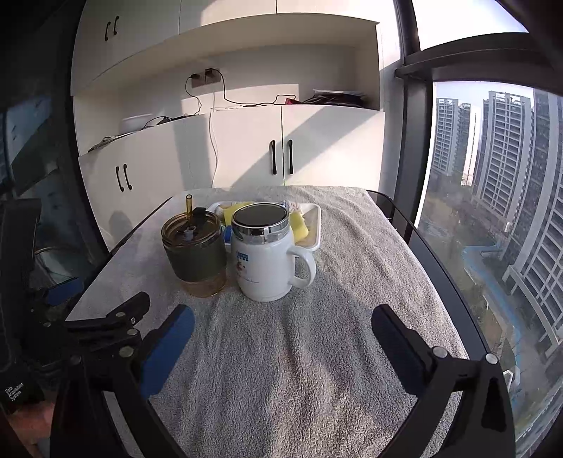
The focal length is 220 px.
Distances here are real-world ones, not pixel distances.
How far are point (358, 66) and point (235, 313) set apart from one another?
1.173 metres

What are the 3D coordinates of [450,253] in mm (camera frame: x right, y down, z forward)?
(943, 52, 935)

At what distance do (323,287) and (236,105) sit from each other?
3.606 feet

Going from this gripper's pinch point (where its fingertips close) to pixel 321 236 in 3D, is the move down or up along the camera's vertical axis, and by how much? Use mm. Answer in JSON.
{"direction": "up", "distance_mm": 53}

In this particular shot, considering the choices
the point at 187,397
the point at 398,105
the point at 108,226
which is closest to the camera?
the point at 187,397

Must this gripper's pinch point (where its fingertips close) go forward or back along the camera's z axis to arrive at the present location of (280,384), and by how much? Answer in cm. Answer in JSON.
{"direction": "forward", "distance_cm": 7.2}

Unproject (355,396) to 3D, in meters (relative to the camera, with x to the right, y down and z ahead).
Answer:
(0.079, 0.164, 0.181)

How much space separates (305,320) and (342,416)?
13.8cm

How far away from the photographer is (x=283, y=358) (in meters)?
0.231

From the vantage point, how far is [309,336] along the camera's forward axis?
253mm

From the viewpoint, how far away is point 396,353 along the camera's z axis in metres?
0.077

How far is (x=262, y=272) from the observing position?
0.275 meters

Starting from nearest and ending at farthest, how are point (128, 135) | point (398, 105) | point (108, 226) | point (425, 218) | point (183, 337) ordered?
point (183, 337), point (398, 105), point (128, 135), point (425, 218), point (108, 226)

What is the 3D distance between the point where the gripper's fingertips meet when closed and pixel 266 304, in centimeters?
18.3

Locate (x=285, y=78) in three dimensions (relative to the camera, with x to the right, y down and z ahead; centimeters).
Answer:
(1.5, -87.9, 89.2)

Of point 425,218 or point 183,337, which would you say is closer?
point 183,337

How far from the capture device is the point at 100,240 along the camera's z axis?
39.99 inches

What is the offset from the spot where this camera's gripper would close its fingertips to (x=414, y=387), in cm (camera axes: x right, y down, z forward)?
(5.1, 2.0, -7.0)

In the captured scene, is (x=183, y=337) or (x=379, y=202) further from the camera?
(x=379, y=202)

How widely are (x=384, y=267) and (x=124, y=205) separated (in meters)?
1.160

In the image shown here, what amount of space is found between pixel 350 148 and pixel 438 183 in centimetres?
52.0

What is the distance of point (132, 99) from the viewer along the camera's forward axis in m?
0.894

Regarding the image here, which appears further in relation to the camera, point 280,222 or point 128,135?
point 128,135

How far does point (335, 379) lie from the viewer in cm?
20.4

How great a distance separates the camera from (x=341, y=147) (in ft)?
2.365

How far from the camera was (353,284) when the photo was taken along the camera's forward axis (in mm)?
329

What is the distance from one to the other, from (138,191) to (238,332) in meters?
0.935
